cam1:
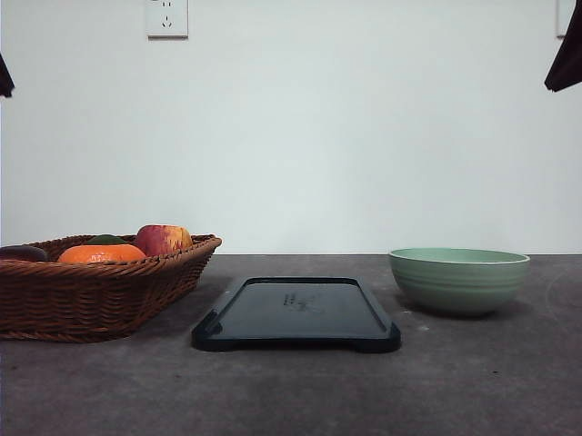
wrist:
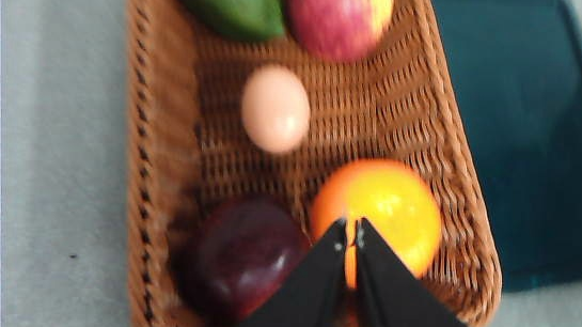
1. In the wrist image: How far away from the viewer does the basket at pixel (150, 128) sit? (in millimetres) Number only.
255
